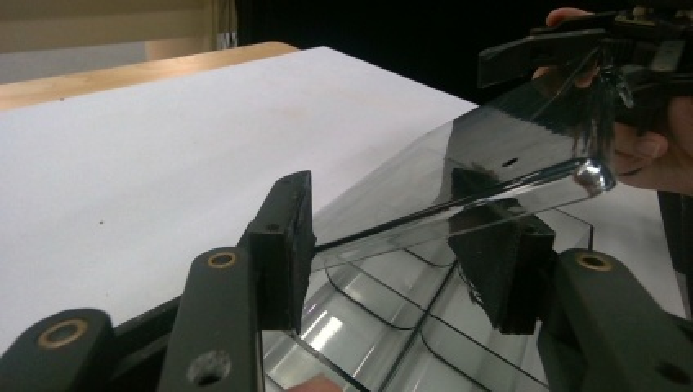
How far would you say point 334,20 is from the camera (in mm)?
1129

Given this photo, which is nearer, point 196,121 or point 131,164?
point 131,164

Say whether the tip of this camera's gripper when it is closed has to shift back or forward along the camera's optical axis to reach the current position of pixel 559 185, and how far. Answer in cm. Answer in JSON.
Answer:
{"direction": "back", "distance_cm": 3.9}

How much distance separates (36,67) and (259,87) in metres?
1.338

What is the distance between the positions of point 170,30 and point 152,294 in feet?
5.427

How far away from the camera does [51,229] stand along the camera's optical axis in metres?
0.200

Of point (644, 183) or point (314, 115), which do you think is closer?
point (644, 183)

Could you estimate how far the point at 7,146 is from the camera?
251 mm

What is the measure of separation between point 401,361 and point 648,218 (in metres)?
0.315

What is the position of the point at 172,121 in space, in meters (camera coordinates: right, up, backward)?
(-0.158, 0.068, -0.320)

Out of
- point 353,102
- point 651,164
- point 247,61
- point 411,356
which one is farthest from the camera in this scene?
point 247,61

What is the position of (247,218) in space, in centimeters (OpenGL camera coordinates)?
(-6.6, -1.4, -23.7)

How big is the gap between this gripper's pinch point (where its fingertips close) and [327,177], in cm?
18.5

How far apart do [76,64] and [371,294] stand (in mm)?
1640

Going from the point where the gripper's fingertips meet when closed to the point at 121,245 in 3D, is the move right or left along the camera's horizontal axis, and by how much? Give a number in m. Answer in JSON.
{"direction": "left", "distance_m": 0.137}

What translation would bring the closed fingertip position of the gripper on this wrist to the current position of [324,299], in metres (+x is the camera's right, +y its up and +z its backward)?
(-0.022, -0.055, -0.084)

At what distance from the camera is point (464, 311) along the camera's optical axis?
206 millimetres

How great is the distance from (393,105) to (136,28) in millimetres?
1399

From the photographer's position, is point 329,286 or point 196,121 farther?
point 196,121

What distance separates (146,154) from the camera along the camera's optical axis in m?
0.274

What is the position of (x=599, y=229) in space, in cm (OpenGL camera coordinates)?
(22.0, -2.9, -30.6)

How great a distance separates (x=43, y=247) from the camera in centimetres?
19.0

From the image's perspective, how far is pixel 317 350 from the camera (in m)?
0.171

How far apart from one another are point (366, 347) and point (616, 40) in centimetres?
23.6

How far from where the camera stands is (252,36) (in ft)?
4.680

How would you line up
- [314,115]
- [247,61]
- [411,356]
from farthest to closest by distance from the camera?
[247,61] > [314,115] > [411,356]

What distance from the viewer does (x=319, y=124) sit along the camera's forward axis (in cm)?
36.9
